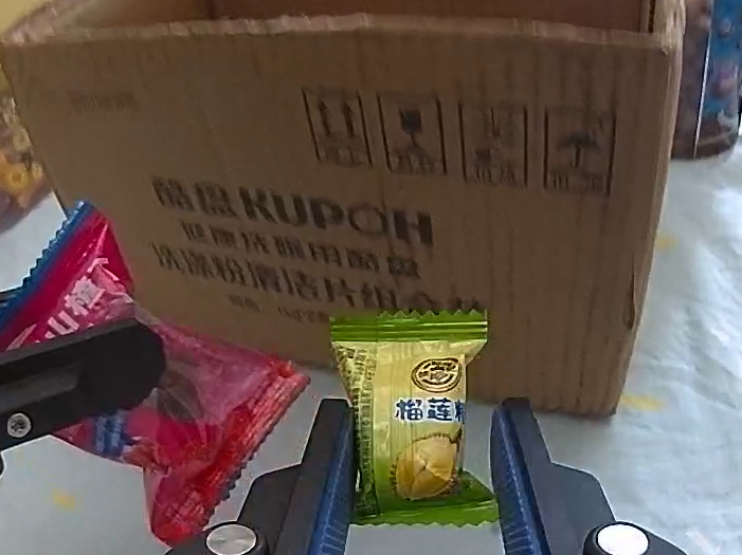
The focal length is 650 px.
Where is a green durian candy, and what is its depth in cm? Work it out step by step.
Location: (419, 423)
Edges: (409, 314), (417, 522)
Span in the image = √((417 - 409)² + (522 - 314)²) = 208 px
True span ≈ 3.9 cm
Distance from the camera = focal length × true span / span in the image = 650 × 3.9 / 208 = 12.2 cm
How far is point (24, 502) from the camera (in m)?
0.219
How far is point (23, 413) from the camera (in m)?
0.105
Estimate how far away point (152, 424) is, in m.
0.143
